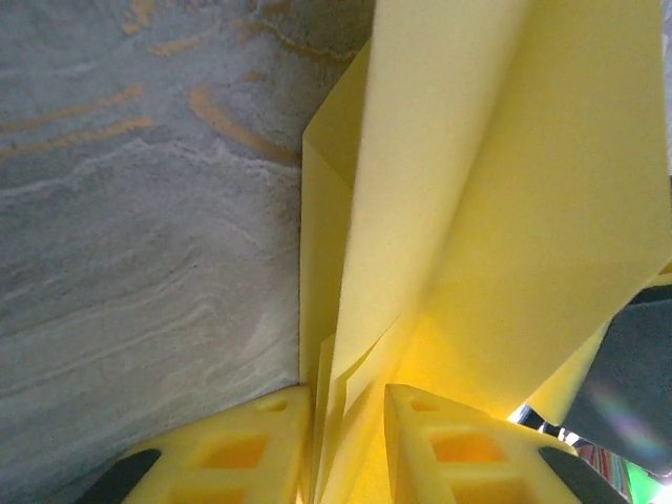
> camera to the point at 284,337 distance pls
Report lengths in inches. Roughly is fine.
3 inches
> Tell me how far into the scene the point at 278,288 sits, measured from the camera. Report lengths in inches. Roughly is fine.
3 inches
> does the camera sit more than 2 inches from the point at 452,307
Reply YES or NO.
YES
> the point at 448,376 or the point at 271,222 nearer to camera
the point at 271,222
> what depth is the point at 551,363 at
Report lengths in inches. Roughly is fine.
4 inches
